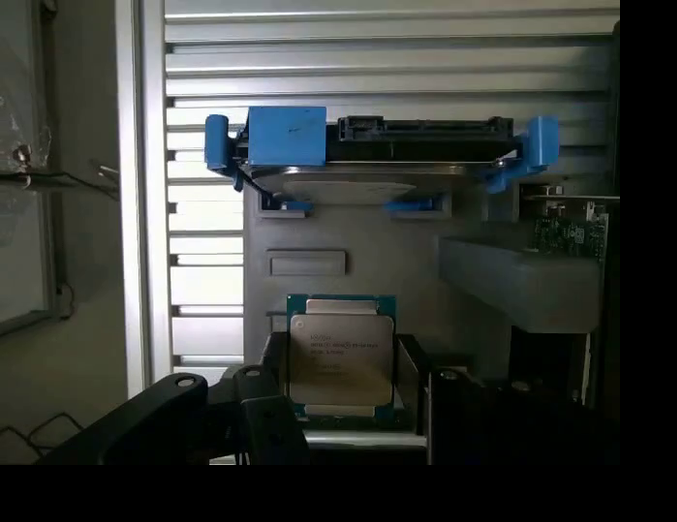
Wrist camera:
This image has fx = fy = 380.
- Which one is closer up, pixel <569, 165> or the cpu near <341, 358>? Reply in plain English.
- The cpu near <341, 358> is in front.
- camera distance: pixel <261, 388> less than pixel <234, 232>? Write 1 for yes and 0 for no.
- 1
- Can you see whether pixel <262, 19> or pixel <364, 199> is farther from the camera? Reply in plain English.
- It's pixel <262, 19>.
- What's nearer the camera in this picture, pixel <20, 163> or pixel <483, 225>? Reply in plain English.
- The closer one is pixel <483, 225>.
